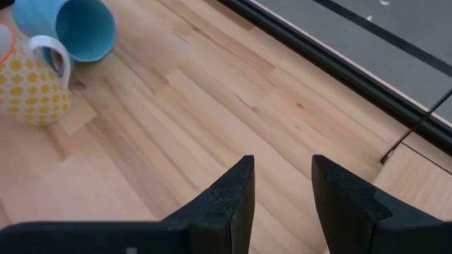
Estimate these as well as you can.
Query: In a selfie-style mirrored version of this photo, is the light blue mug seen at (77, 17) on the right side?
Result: yes
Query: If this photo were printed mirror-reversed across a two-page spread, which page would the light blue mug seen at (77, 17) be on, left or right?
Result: right
